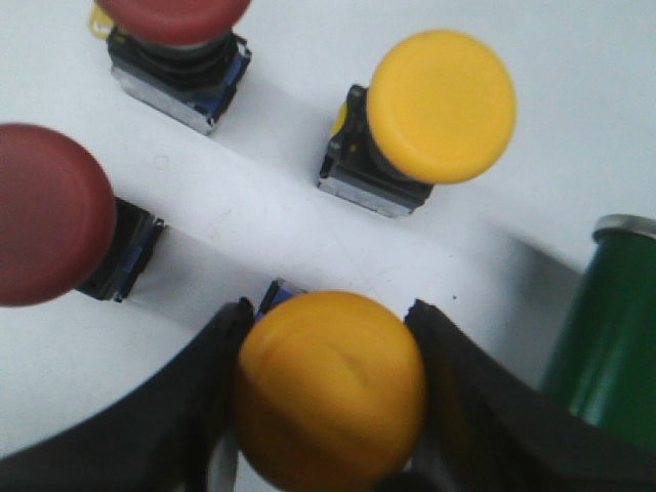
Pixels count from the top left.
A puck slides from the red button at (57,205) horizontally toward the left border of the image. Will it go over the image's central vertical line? no
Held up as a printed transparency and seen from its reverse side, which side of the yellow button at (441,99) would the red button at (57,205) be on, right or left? right
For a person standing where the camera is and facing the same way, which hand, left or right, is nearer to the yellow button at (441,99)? right
